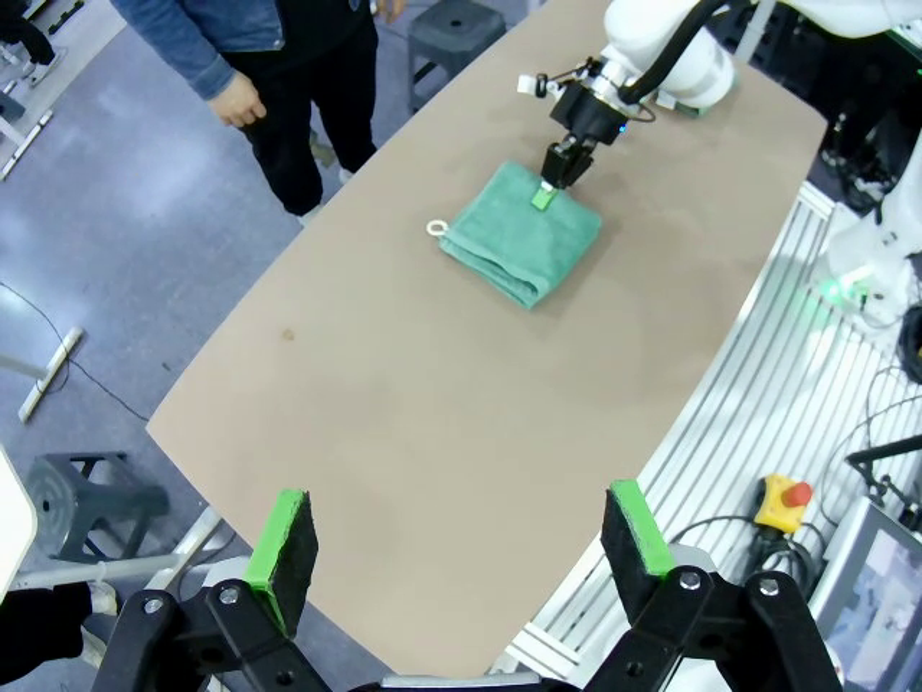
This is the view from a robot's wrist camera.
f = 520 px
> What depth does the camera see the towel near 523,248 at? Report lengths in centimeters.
71.5 centimeters
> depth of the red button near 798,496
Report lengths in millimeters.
646 millimeters
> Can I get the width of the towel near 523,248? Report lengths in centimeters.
17.2 centimeters
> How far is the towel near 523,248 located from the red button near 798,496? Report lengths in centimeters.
55.3 centimeters
